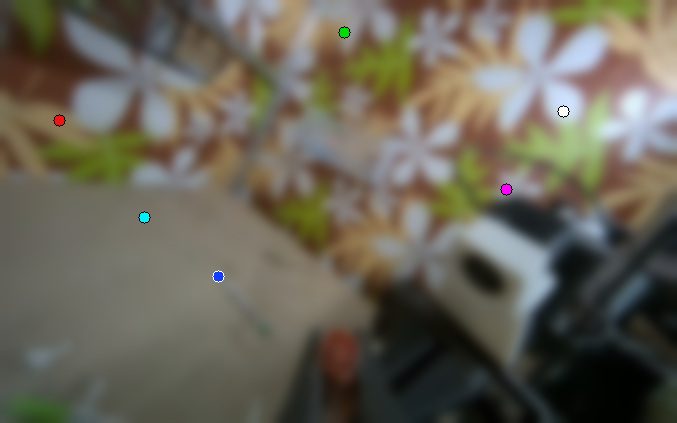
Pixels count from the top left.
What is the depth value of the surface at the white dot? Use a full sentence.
The depth of the surface at the white dot is 56.2 cm.
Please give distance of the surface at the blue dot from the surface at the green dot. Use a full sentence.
A straight line from the surface at the blue dot to the surface at the green dot would be 74.0 cm long.
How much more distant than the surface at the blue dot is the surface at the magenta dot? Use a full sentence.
The surface at the magenta dot is farther from the camera than the surface at the blue dot by 16.7 cm.
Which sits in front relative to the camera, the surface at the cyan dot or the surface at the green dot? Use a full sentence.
Depth-wise, of the surface at the cyan dot and the surface at the green dot, the nearer is the surface at the cyan dot.
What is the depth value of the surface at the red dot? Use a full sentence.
The depth at the surface at the red dot is 42.1 cm.
